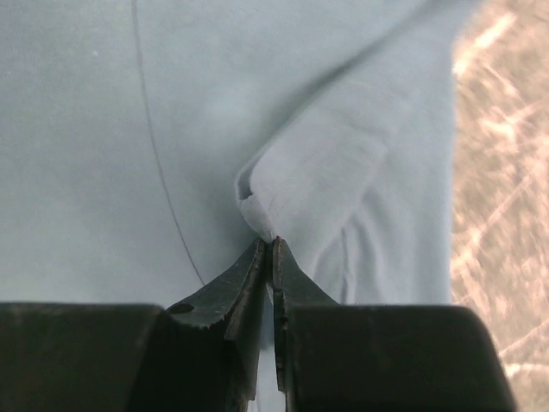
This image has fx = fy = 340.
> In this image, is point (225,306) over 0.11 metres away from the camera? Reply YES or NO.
NO
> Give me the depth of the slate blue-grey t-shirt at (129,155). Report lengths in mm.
159 millimetres
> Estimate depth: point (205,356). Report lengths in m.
0.048 metres
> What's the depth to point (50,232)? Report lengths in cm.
15.8 centimetres
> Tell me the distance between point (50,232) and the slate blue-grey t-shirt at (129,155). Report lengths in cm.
5.1 centimetres
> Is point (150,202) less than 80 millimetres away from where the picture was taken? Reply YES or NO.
NO
